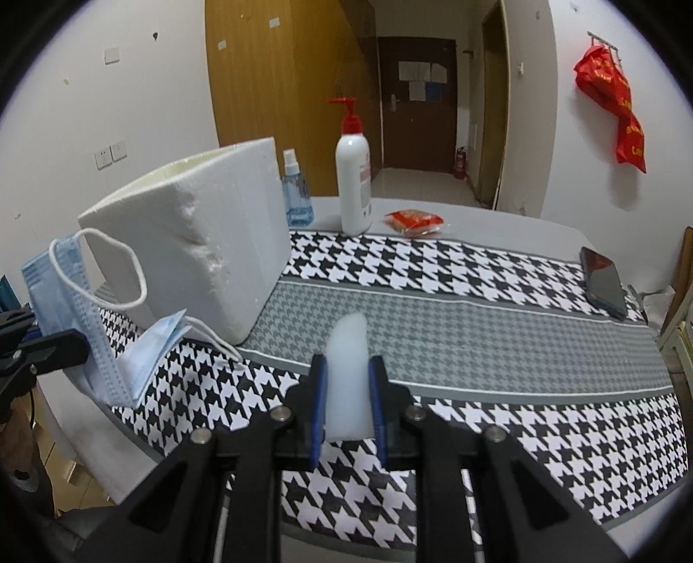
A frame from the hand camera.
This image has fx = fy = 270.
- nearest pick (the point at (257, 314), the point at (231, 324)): point at (231, 324)
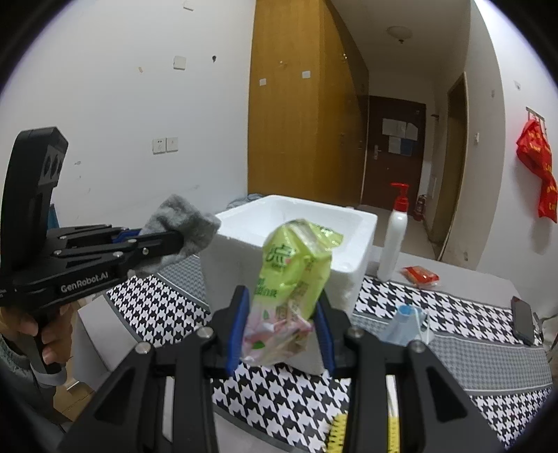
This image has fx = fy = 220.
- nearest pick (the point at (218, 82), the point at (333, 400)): point at (333, 400)
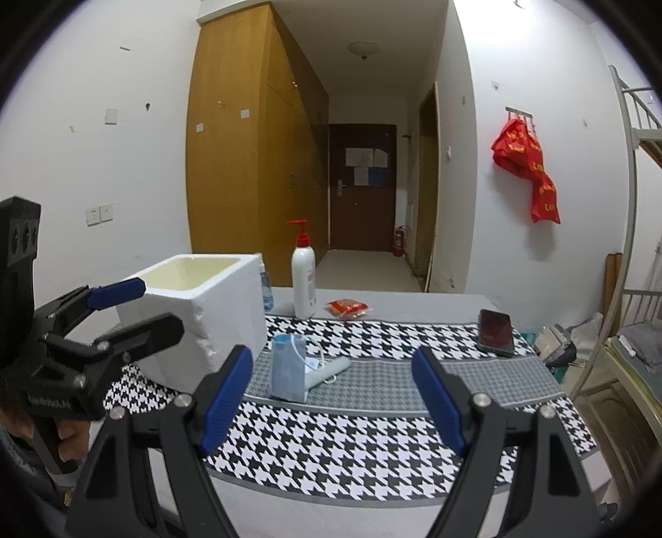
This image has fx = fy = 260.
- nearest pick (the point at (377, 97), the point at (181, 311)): point at (181, 311)
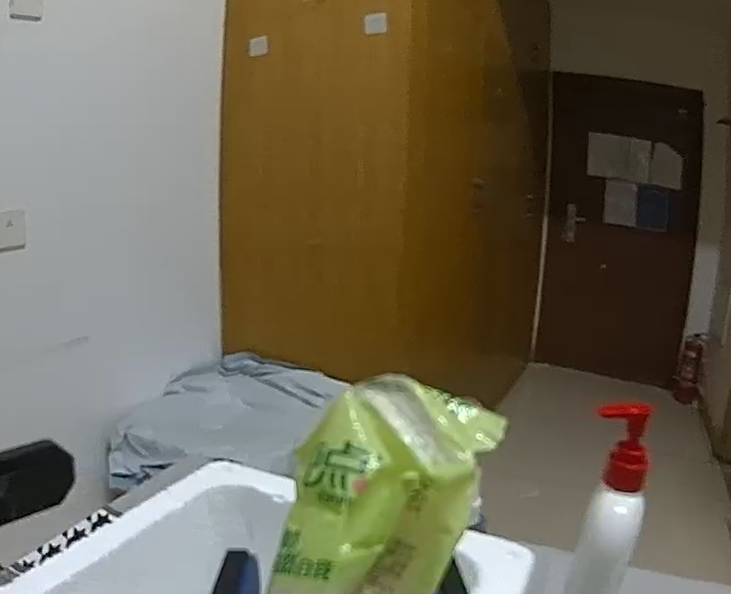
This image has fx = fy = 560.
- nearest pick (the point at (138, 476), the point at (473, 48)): point at (138, 476)
